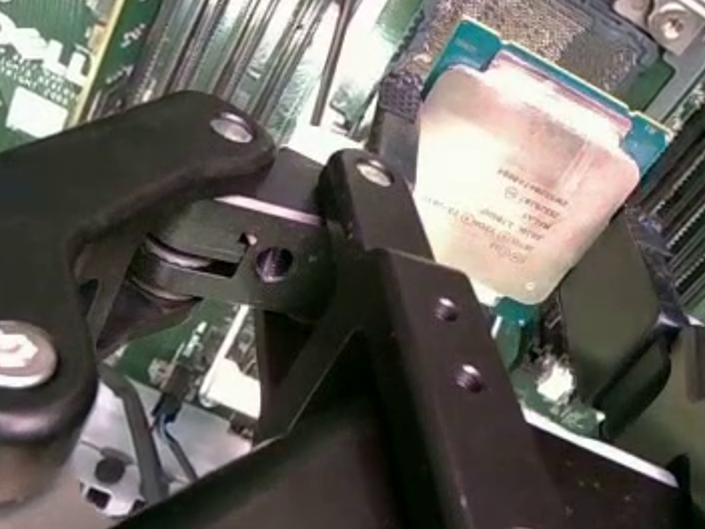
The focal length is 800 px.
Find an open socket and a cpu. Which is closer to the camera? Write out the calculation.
Open socket: at (513, 15), depth ≈ 17.7 cm
Cpu: at (527, 187), depth ≈ 14.8 cm
Depths: 14.8 < 17.7
Answer: cpu
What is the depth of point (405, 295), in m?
0.084
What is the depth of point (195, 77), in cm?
18.9
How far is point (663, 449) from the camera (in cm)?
10.4
